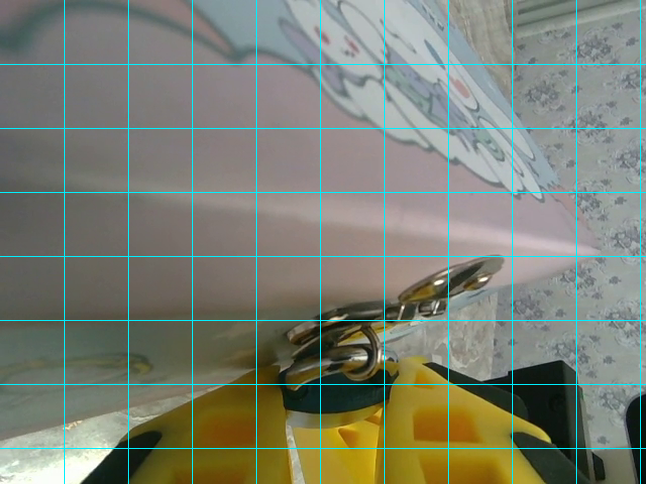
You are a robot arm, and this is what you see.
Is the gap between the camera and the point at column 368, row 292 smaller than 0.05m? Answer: No
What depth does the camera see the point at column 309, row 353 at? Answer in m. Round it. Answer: 0.08
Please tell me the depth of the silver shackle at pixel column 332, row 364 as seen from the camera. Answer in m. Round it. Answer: 0.08
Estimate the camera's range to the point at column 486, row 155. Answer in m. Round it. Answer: 0.08
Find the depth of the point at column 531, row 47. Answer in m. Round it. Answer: 0.65
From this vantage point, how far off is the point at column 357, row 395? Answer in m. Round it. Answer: 0.08
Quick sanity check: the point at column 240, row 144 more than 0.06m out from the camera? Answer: No
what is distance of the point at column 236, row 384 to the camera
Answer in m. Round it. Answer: 0.08
